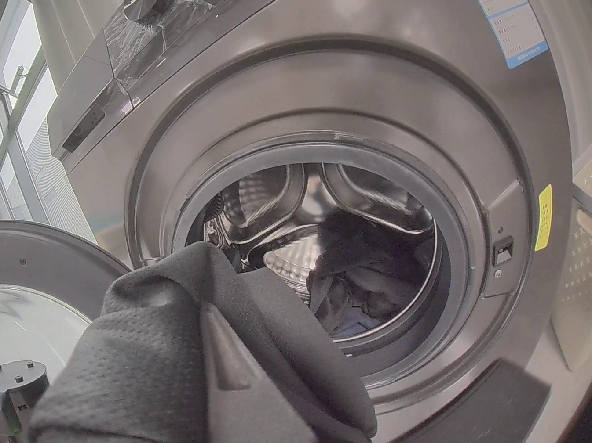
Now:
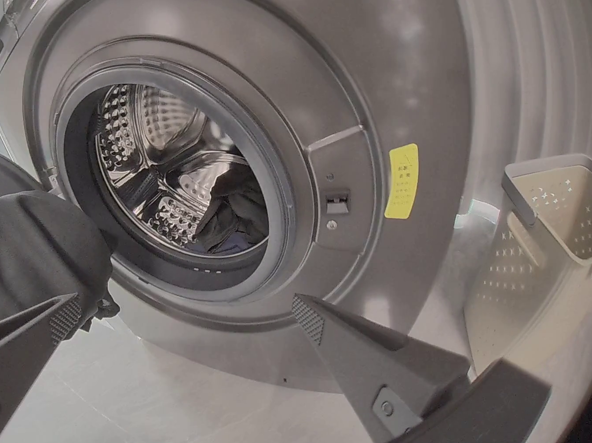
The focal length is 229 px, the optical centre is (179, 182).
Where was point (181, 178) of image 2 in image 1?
[266, 257]
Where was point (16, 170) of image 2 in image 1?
[113, 262]
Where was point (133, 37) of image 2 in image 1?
[318, 111]
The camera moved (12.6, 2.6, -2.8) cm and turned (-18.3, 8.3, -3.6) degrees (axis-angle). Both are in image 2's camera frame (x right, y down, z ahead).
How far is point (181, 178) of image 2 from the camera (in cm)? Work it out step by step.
Match in image 1: (266, 257)
Lens distortion: too large to triangulate
Depth ≈ 60.6 cm
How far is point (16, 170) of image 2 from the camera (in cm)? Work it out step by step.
Match in image 1: (113, 262)
Lens distortion: too large to triangulate
Depth ≈ 31.9 cm
